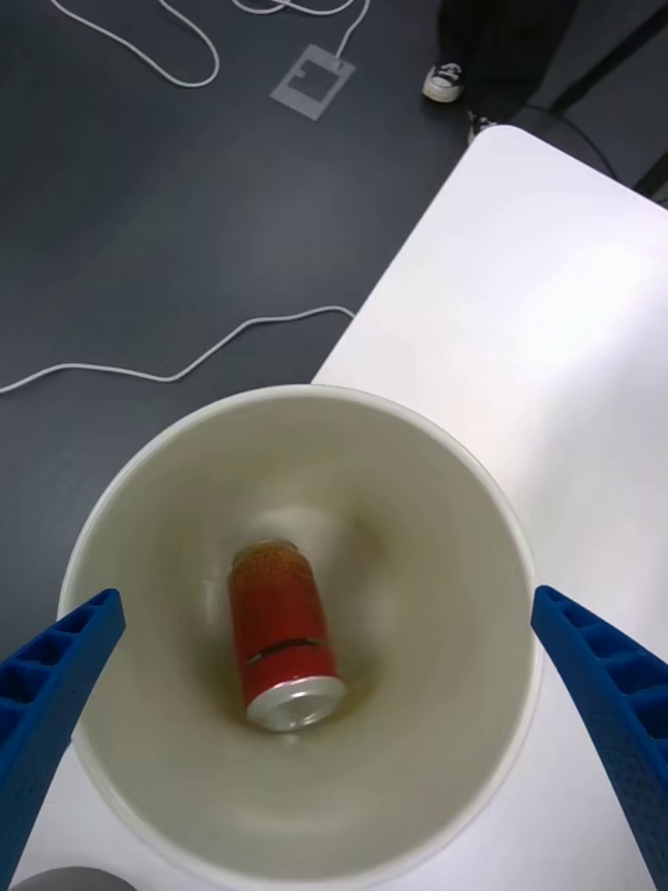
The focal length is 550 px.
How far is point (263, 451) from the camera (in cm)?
31.7
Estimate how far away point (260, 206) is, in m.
1.396
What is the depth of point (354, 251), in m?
1.383
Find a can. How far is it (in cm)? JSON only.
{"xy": [285, 663], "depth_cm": 29.4}
